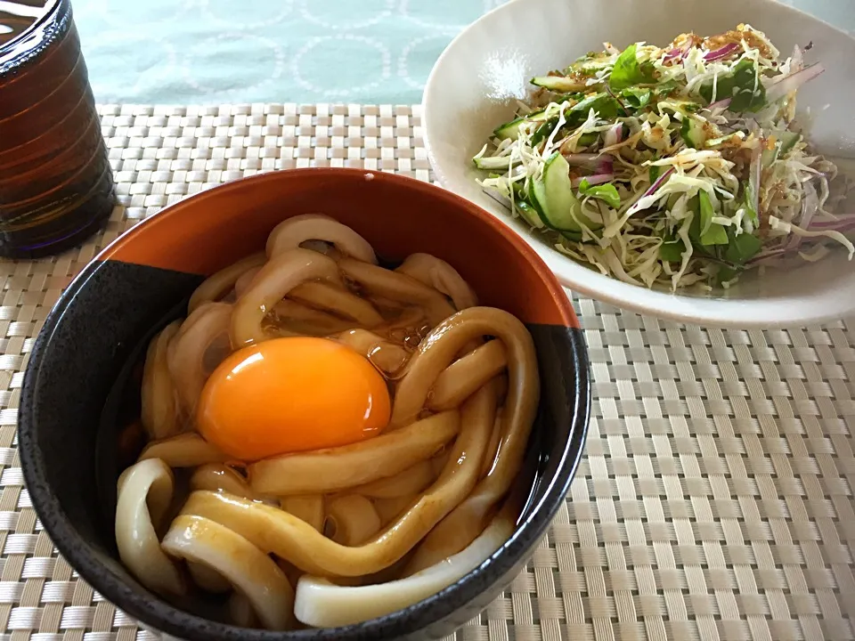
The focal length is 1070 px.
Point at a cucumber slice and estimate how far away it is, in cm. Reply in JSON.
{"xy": [558, 197], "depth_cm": 30.6}
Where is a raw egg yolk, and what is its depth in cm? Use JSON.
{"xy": [292, 398], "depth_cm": 23.9}
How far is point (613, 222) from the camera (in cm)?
30.8
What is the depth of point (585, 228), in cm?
30.9
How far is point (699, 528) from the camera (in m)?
0.26
